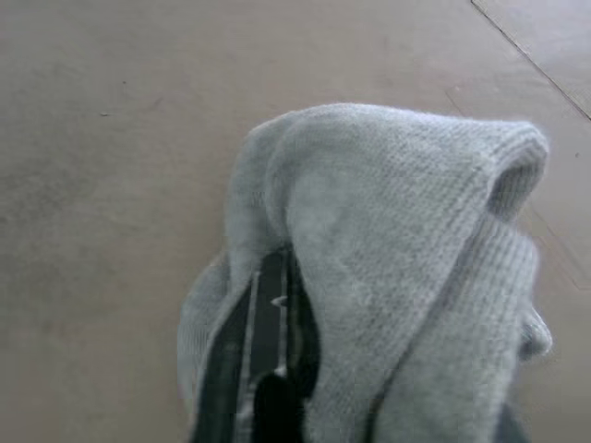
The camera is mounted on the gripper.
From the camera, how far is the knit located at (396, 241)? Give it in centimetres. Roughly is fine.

about 6 centimetres

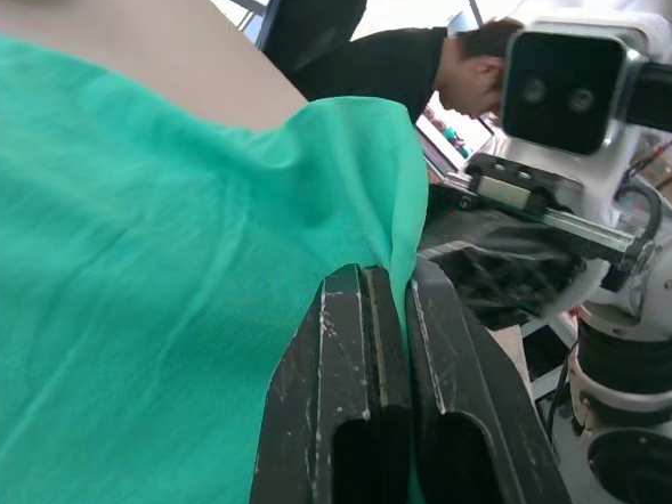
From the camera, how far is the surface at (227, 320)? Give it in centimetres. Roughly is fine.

about 10 centimetres

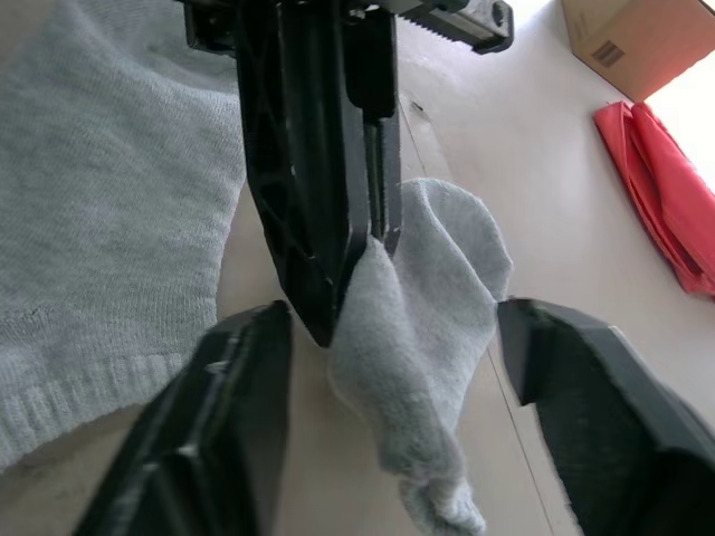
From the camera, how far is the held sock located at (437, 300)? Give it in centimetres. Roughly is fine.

about 18 centimetres

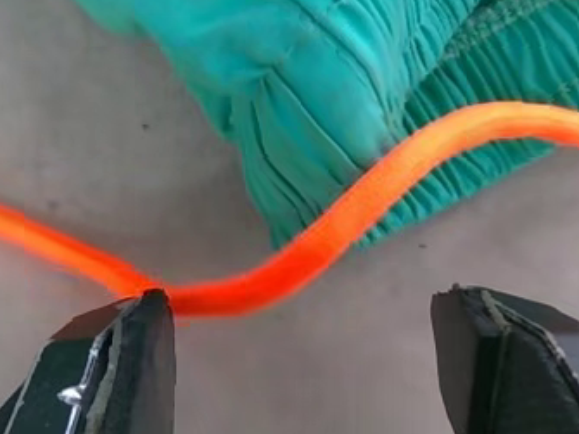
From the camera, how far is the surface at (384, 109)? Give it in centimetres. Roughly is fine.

about 10 centimetres

